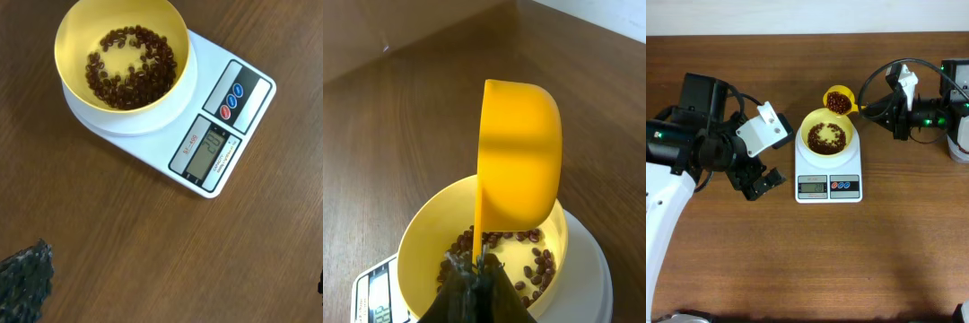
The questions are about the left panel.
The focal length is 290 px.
(1) how far is the scale at pixel x=217, y=135 in front of gripper along the direction its pointing
No need to be exact.
Solution: ~225 mm
(2) Must the jaws be moved left so they line up with the scale at pixel x=217, y=135? True or false?
Solution: false
